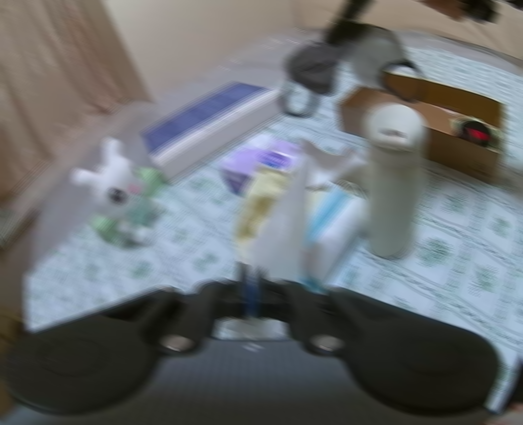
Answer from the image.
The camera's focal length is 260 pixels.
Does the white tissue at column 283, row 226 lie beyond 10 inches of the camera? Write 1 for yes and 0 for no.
0
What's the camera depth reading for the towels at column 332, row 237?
Its depth is about 11.3 inches.
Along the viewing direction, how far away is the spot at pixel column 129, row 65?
Close to 42.0 inches.
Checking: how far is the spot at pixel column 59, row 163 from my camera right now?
Close to 47.2 inches.
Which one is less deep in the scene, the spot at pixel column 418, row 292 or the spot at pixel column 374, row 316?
The spot at pixel column 374, row 316 is the nearer one.
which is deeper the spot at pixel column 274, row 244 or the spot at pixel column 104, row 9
The spot at pixel column 104, row 9.
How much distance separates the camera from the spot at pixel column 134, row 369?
It's 1.8 inches away.
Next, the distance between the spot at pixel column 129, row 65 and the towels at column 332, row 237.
roughly 53.5 inches
